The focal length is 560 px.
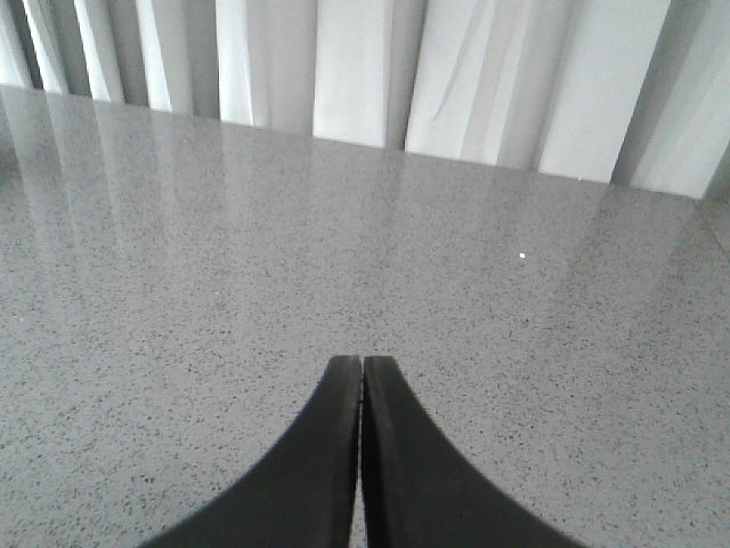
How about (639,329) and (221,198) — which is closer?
(639,329)

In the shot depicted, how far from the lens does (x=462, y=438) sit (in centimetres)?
40.1

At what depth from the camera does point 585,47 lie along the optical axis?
0.657 meters

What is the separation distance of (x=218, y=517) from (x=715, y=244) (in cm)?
72.5

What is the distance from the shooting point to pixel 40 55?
79.0cm

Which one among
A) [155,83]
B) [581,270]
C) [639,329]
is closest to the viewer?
[639,329]

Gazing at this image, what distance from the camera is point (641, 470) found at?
39.4cm

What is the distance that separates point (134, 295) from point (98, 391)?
0.350 ft

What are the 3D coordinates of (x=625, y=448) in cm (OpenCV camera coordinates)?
(19.0, 13.5, 40.8)

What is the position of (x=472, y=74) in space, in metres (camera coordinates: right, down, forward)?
(0.137, -0.228, 0.694)

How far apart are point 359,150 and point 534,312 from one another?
0.353 m

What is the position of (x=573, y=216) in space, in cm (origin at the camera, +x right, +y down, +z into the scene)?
(25.3, -5.3, 67.2)

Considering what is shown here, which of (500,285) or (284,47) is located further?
(284,47)

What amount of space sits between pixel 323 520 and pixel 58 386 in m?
0.411

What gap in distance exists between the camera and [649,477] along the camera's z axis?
1.279 ft

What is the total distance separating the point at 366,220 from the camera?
62.5cm

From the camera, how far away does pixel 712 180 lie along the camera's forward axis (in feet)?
2.387

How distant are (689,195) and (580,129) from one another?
17.2 cm

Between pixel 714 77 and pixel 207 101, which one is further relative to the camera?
pixel 207 101

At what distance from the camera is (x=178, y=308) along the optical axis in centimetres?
48.3

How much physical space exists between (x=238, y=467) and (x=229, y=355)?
100 millimetres

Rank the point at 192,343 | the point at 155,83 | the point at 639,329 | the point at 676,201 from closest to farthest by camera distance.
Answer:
the point at 192,343 → the point at 639,329 → the point at 676,201 → the point at 155,83

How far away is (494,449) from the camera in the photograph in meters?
0.397
